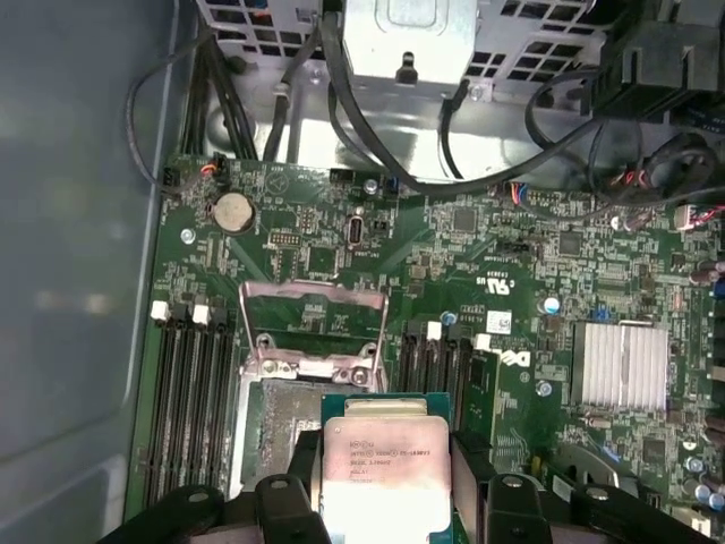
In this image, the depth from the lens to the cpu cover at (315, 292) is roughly 0.24 meters.
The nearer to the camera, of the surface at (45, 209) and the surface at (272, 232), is the surface at (45, 209).
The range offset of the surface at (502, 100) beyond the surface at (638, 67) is 0.09 meters.
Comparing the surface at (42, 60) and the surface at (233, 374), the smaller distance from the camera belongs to the surface at (42, 60).
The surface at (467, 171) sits 0.26 meters from the camera.
